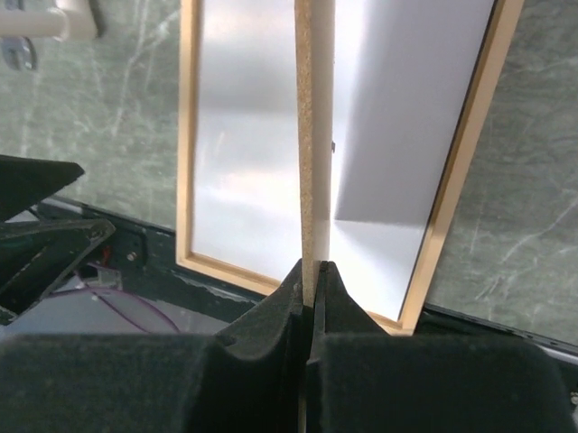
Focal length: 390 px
Operator: In three-dimensional space, how far apart are the spot at pixel x=226, y=90 and the spot at pixel x=516, y=69? Reply in plain English.
Robot: distance from the spot at pixel x=226, y=90 to the spot at pixel x=516, y=69 is roughly 31.2 centimeters
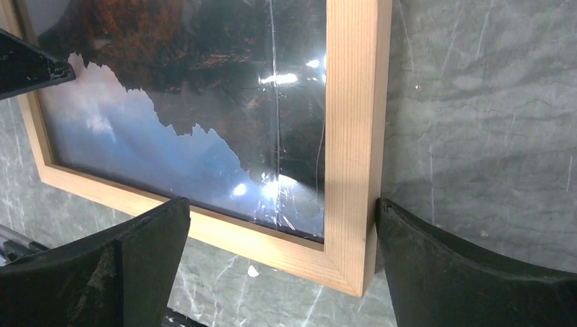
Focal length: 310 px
Operator: In three-dimensional space, how far apart are the spot at pixel x=314, y=117 and the spot at pixel x=67, y=263? Reply in plain English.
Robot: distance from the spot at pixel x=314, y=117 to the spot at pixel x=67, y=263 is roughly 11.4 centimeters
